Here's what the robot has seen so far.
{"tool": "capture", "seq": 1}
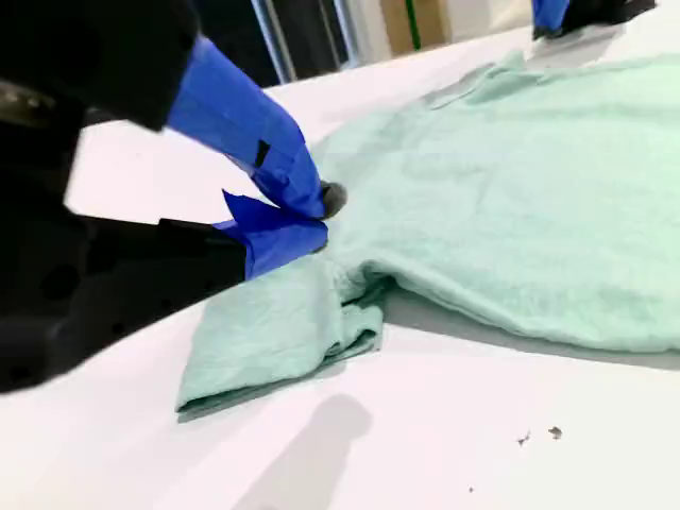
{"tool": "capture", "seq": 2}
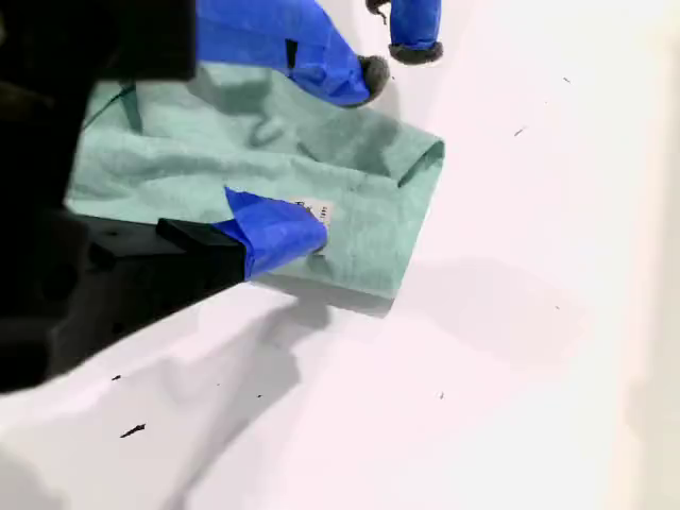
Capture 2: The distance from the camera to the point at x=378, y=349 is 16.7 centimetres.
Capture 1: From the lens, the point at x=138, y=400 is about 16.3 centimetres away.
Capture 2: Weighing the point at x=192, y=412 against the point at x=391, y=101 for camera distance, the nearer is the point at x=192, y=412.
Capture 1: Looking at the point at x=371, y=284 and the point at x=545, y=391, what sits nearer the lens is the point at x=545, y=391.
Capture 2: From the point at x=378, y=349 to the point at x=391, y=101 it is 12.5 centimetres.
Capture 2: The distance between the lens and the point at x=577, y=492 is 15.8 centimetres.
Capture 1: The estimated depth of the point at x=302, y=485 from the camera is 11.6 centimetres.
